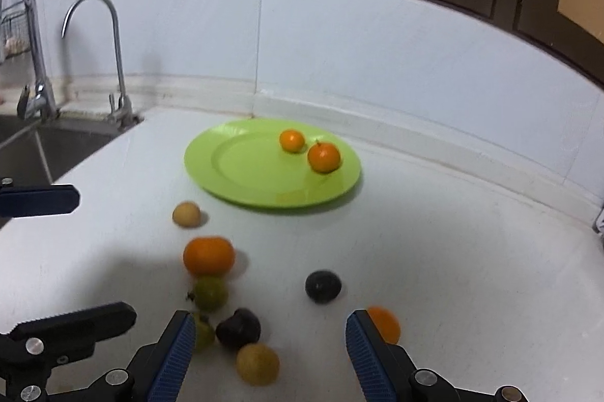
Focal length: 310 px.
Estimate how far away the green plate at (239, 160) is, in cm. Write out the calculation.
Real size ≈ 21.6 cm
Opposite edges: (184, 163), (360, 163)
Size in pixels = 360 − 184 = 176 px
Depth = focal length × real size ÷ size in pixels = 310 × 21.6 ÷ 176 = 38.0 cm
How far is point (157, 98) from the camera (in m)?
0.55
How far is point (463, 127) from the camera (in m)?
0.41
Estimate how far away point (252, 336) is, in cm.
20.1
